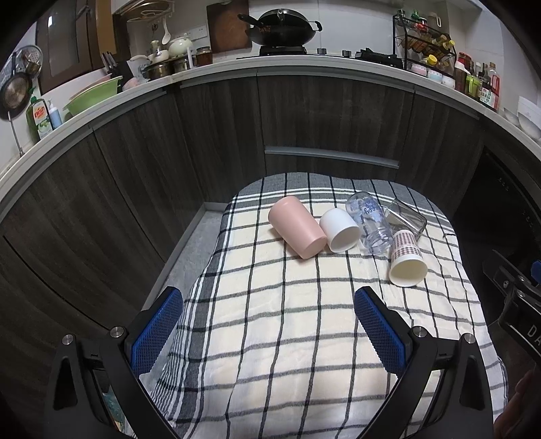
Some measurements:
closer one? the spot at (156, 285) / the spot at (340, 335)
spot at (340, 335)
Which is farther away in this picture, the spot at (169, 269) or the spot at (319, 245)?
spot at (169, 269)
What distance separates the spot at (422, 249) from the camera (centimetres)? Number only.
36.0
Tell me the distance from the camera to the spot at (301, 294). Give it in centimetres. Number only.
32.6
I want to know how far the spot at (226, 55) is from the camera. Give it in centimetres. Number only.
94.1
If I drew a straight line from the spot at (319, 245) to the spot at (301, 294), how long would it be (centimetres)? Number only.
9.2
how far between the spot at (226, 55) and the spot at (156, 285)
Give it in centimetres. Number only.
135.7
